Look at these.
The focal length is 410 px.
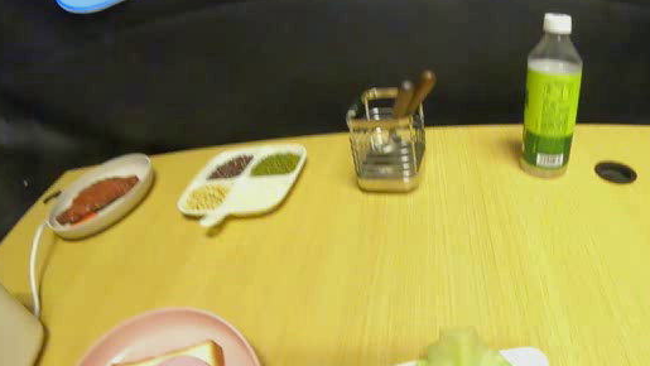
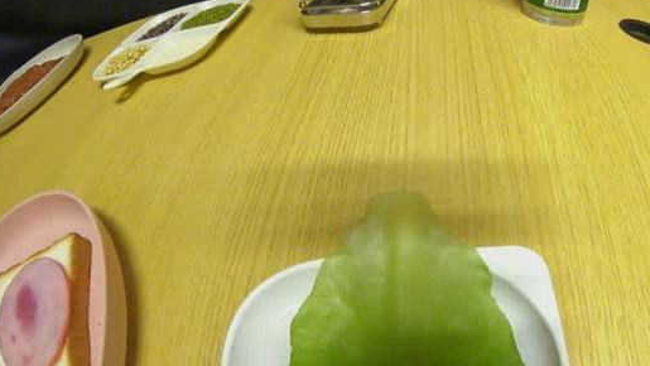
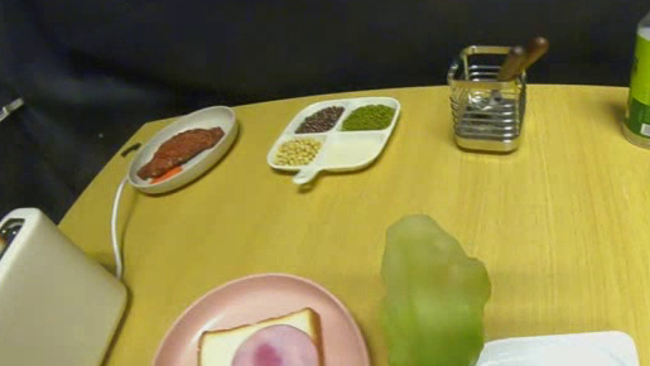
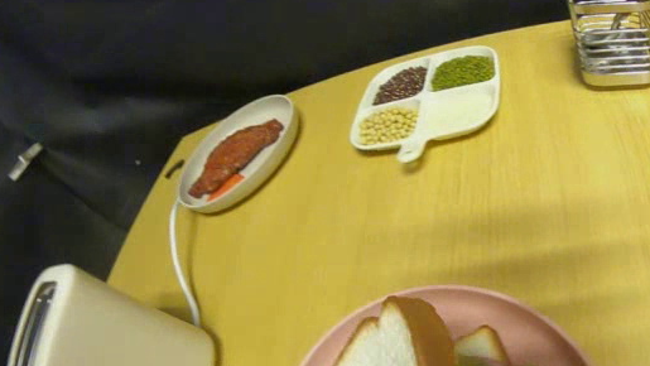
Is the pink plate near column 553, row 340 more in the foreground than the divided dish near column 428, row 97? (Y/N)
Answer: Y
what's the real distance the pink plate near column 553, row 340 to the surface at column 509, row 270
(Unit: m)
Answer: I'd say 0.074 meters.
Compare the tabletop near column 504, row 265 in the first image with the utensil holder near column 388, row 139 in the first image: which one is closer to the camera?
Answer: That's the tabletop.
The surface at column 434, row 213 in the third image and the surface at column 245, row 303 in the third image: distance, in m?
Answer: Just about 0.208 meters.
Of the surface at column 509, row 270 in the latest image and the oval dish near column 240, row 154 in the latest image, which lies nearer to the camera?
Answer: The surface at column 509, row 270 in the latest image, I think.
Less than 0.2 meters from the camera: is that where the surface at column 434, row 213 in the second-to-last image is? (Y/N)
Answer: N
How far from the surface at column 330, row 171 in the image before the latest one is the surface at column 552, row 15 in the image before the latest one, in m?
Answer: They're about 0.424 meters apart.
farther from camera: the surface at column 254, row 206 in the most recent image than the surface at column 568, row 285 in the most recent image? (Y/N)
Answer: Y
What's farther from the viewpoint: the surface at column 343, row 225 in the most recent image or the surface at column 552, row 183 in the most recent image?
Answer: The surface at column 343, row 225 in the most recent image is deeper.
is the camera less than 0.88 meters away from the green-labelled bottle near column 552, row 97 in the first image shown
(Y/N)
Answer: Y
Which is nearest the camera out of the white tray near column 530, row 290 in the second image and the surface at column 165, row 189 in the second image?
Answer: The white tray near column 530, row 290 in the second image.
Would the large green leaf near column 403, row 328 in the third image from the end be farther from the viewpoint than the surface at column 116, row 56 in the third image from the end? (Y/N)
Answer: N
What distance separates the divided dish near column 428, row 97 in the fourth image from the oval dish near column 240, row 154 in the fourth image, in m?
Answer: About 0.270 meters, straight-line.
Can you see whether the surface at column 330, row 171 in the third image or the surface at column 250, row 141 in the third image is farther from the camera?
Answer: The surface at column 250, row 141 in the third image, it's more distant.
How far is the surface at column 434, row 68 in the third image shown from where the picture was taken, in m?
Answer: It's about 0.645 meters away.
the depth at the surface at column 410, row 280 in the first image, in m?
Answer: 0.349 meters.
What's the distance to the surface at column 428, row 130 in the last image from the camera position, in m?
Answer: Somewhere near 0.388 meters.
